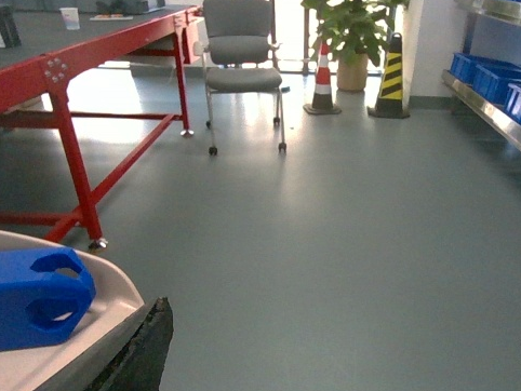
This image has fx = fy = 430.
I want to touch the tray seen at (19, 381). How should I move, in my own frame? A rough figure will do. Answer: left 17 centimetres, down 13 centimetres and forward 8 centimetres
